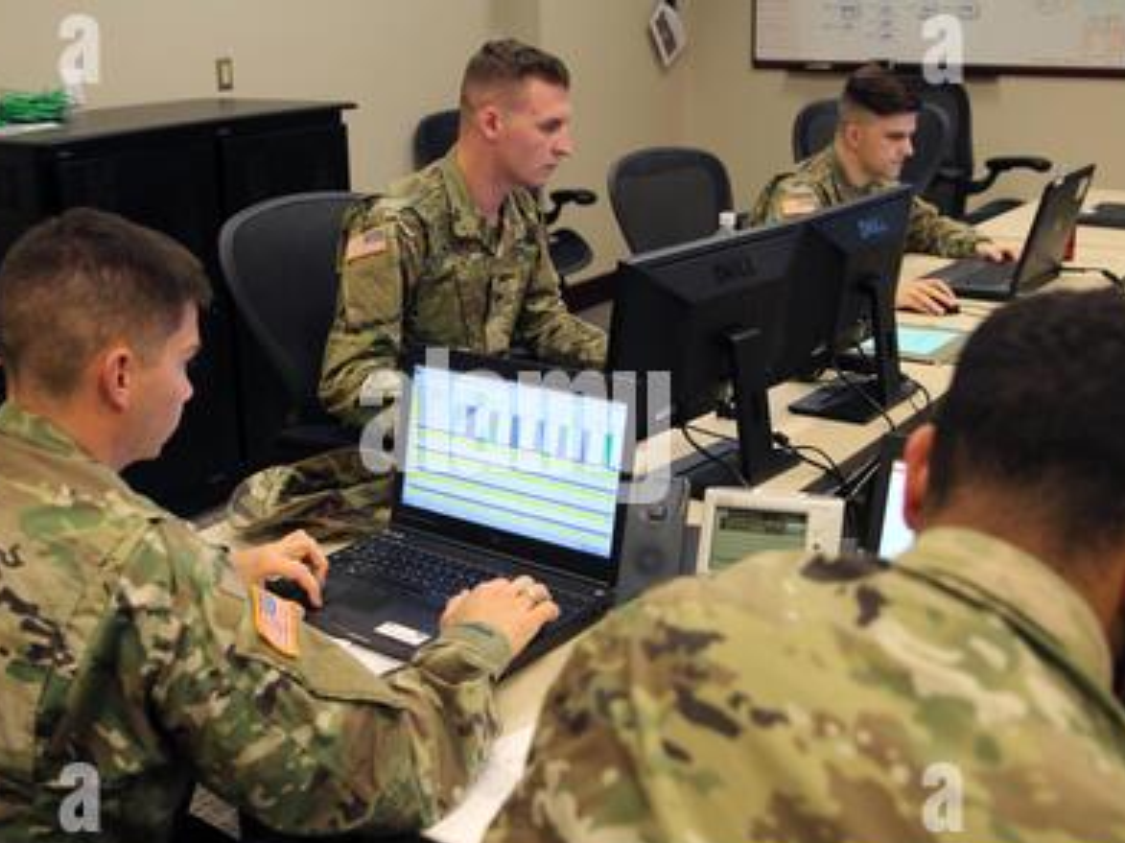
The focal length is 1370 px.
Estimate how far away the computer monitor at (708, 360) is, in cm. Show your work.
Endpoints: (698, 241), (698, 491)
Physical size ≈ 35.9 cm
Size in pixels = 491 - 241 = 250 px
Depth = focal length × physical size / size in pixels = 1370 × 35.9 / 250 = 196.7 cm
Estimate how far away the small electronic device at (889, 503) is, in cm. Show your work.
Endpoints: (903, 435), (885, 557)
Physical size ≈ 14.3 cm
Size in pixels = √((903 - 885)² + (557 - 435)²) = 123 px
Depth = focal length × physical size / size in pixels = 1370 × 14.3 / 123 = 159.3 cm
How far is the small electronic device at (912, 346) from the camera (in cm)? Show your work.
Endpoints: (864, 338), (959, 349)
Physical size ≈ 19.7 cm
Size in pixels = √((959 - 864)² + (349 - 338)²) = 96 px
Depth = focal length × physical size / size in pixels = 1370 × 19.7 / 96 = 281.1 cm
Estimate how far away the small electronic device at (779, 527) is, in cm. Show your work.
Endpoints: (699, 529), (842, 533)
Physical size ≈ 16.7 cm
Size in pixels = √((842 - 699)² + (533 - 529)²) = 143 px
Depth = focal length × physical size / size in pixels = 1370 × 16.7 / 143 = 160.0 cm
